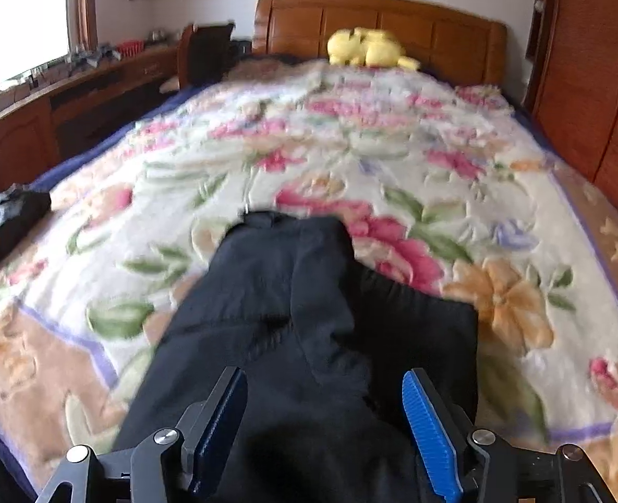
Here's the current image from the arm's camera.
is the point at (458, 365) behind the point at (203, 77) depth-wise
True or false? false
Work out how far the point at (92, 89) is from the point at (200, 49). I need it in inches. Use a full sentence. Measured in 3D, the distance from the point at (92, 89) to the point at (200, 49) is 21 inches.
The point at (435, 89) is it farther from camera than the point at (577, 130)? True or false? true
camera to the point at (92, 89) distance pls
I need it in inches. Use a full sentence. The point at (92, 89) has a depth from the camera of 44 inches.
Taking depth into account, what's the distance between the point at (458, 365) and the point at (203, 77)? I need it in inches. Use a full sentence. The actual distance between the point at (458, 365) and the point at (203, 77) is close to 61 inches.
Distance, the point at (435, 89) to the point at (87, 102)? I need it in inches. Use a full sentence. Between the point at (435, 89) and the point at (87, 102), the distance is 61 inches.
Find out if the point at (200, 49) is farther than 110 inches from the camera
True or false? false
